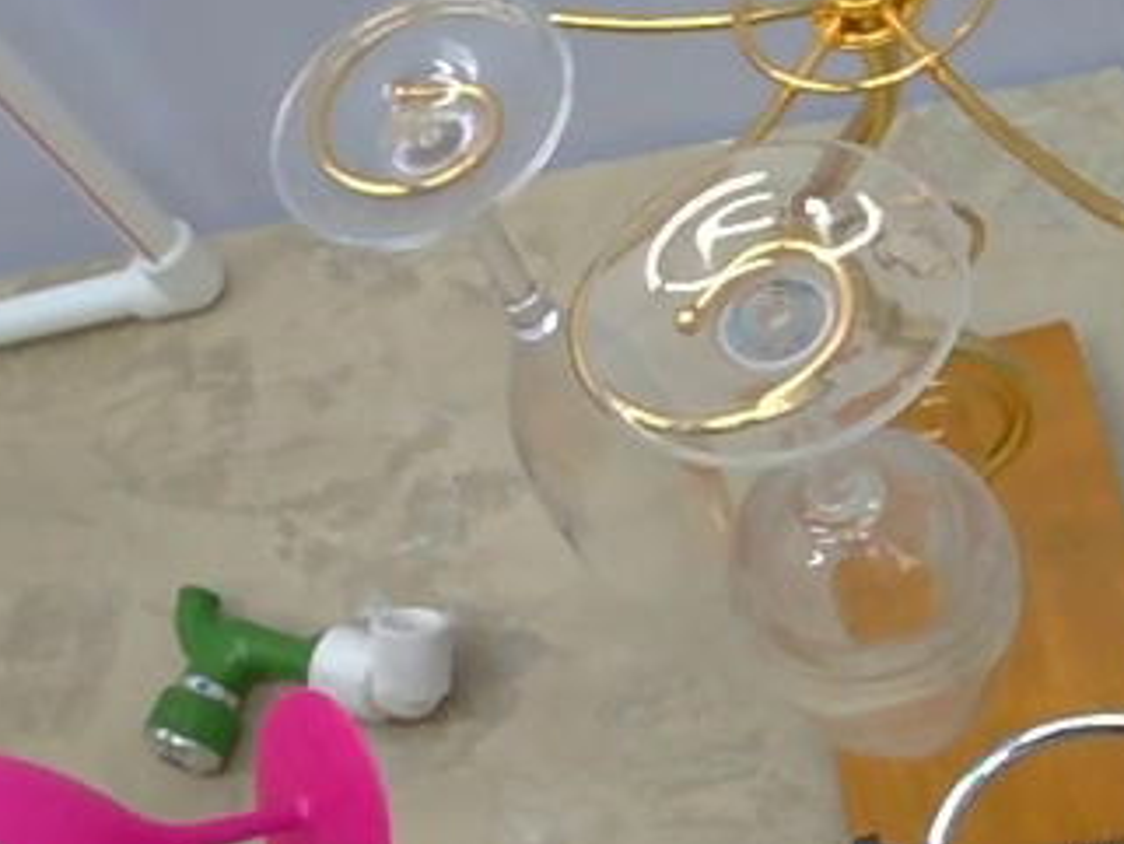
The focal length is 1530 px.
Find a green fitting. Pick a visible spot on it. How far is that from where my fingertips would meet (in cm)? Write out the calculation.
Where the fingertips would meet: at (428, 823), depth ≈ 14.8 cm
Green fitting: at (239, 656), depth ≈ 68.4 cm
Ahead = object depth - fingertip depth = 68.4 - 14.8 = 53.6 cm
Right of the fingertips ≈ -9.2 cm
Down from the fingertips ≈ 2.0 cm
Distance = √(ahead² + right² + down²) = √(53.6² + (-9.2)² + 2.0²) = 54.4 cm
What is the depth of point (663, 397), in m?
0.278
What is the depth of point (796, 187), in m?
0.281
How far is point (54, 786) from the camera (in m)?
0.404
